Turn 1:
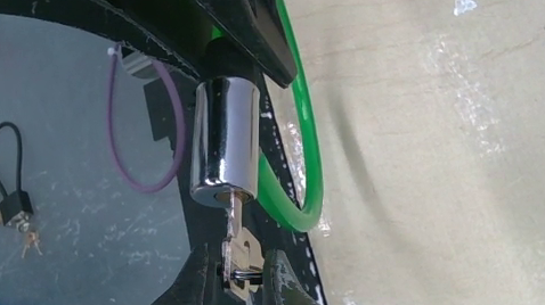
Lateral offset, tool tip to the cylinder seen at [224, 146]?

6 mm to the left

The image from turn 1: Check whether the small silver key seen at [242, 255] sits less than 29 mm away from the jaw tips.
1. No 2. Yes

2

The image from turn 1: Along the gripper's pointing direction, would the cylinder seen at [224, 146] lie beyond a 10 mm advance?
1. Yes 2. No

1

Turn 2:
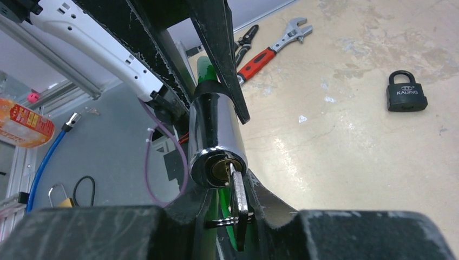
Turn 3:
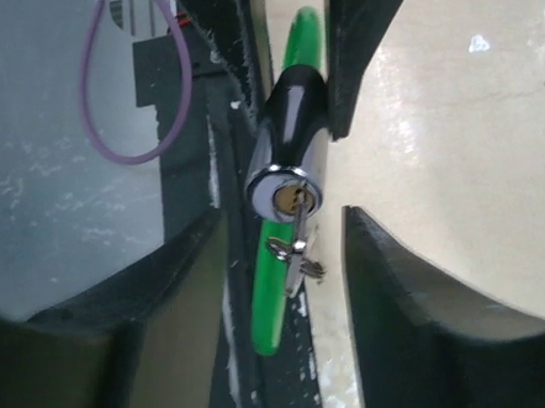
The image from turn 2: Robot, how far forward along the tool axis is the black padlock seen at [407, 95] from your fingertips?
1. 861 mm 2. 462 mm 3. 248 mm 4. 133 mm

3

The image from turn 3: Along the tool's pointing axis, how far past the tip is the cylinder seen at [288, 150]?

12 mm

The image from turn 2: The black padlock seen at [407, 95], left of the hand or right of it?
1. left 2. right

2

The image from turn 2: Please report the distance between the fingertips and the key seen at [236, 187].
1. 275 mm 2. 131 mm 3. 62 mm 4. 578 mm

3

